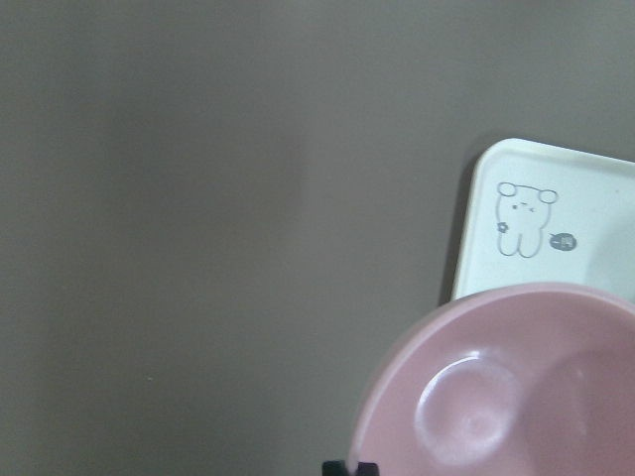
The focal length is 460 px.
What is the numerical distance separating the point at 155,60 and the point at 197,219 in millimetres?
118

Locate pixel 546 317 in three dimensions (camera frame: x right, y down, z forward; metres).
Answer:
(0.097, 0.033, 0.197)

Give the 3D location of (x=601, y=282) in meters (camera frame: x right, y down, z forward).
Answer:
(0.261, 0.038, 0.424)

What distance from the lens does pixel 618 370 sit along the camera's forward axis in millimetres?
198

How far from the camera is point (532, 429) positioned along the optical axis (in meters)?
0.215

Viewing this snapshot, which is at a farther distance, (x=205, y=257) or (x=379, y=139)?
(x=379, y=139)

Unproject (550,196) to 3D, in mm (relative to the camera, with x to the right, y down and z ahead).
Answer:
(205, -39, 407)

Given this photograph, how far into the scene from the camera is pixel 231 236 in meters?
0.351

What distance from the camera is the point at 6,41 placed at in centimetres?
31.2

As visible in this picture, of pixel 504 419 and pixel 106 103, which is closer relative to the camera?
pixel 504 419

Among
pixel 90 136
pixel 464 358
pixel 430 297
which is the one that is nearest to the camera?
pixel 464 358

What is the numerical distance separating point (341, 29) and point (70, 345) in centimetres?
31.1

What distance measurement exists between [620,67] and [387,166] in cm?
24.3

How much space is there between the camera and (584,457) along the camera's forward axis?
20.8cm

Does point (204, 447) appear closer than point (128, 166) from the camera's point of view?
No

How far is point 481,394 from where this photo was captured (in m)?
0.213

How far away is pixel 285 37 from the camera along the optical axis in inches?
13.82

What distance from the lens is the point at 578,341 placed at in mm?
201

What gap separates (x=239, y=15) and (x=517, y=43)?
0.234 metres

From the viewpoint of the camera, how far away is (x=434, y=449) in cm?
21.2

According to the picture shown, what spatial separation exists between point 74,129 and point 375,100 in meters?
0.224

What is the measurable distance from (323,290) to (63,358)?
0.197 metres

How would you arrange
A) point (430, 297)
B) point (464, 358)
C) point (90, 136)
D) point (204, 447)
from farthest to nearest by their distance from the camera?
point (430, 297)
point (204, 447)
point (90, 136)
point (464, 358)
